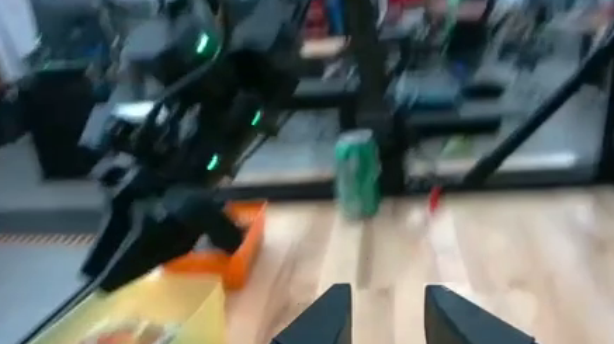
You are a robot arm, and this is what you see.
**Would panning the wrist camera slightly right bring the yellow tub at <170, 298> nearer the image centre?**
no

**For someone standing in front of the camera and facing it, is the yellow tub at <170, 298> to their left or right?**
right

